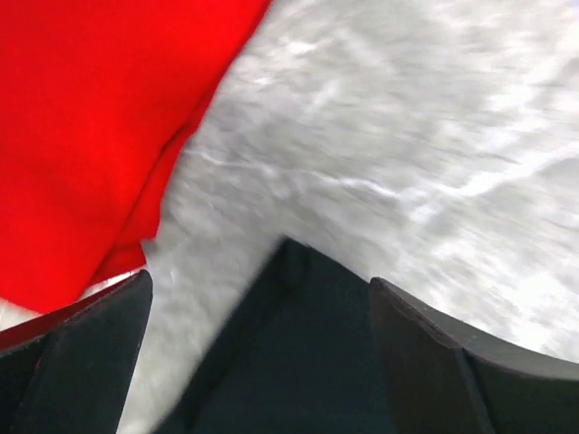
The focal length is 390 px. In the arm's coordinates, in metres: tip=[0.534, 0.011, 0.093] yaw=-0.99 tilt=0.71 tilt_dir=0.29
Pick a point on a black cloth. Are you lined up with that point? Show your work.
Black cloth: pixel (286, 394)
Going straight down, the gripper lands at: (234, 243)
Gap right in the picture ≈ 0.031 m
Gap up in the picture ≈ -0.102 m
Picture right, in the arm's axes = (cos(yaw), sin(yaw)) = (cos(-0.99), sin(-0.99)) = (0.549, -0.836)
Picture up, in the arm's axes = (-sin(yaw), cos(yaw)) = (0.836, 0.549)
Move = gap right × picture right + gap up × picture up = 0.031 × (0.549, -0.836) + (-0.102) × (0.836, 0.549) = (-0.068, -0.082) m
Goal = tip + move = (0.534, 0.011) + (-0.068, -0.082) = (0.466, -0.071) m
Length of the move = √((-0.068)² + (-0.082)²) = 0.107 m
Lined up (within 0.02 m)? 0.107 ≥ 0.02, so no
